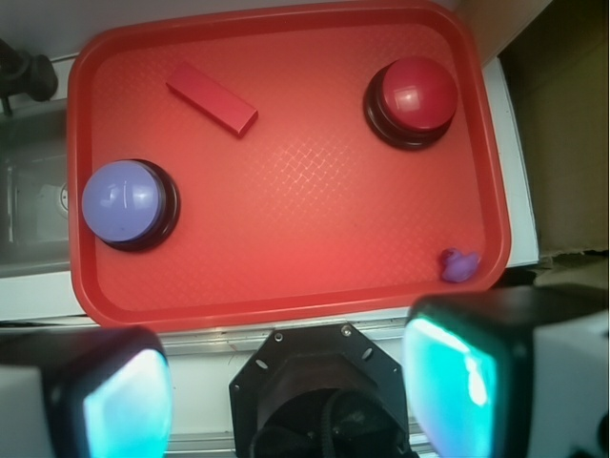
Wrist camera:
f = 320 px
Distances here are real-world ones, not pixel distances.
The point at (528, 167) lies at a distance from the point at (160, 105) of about 0.393 m.
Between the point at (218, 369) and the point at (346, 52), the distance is 0.343 m.
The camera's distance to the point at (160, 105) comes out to 0.308 m.
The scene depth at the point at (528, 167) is 0.324 m.
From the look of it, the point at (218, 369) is 0.291 m from the camera.
